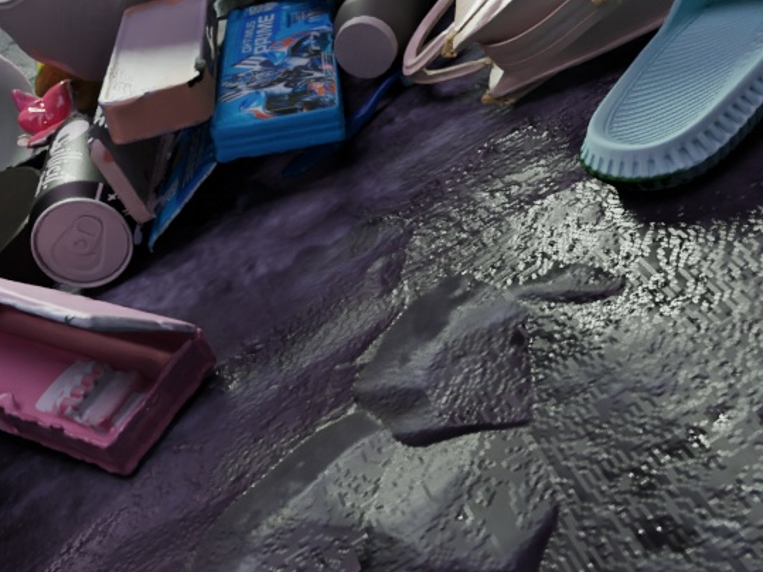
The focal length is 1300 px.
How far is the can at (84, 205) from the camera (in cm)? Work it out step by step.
Endpoints: (53, 134), (117, 279)
Actual size ≈ 11.6 cm
Size in pixels = √((117 − 53)² + (279 − 134)²) = 158 px
Depth = focal length × actual size ÷ size in pixels = 1300 × 11.6 ÷ 158 = 95.4 cm
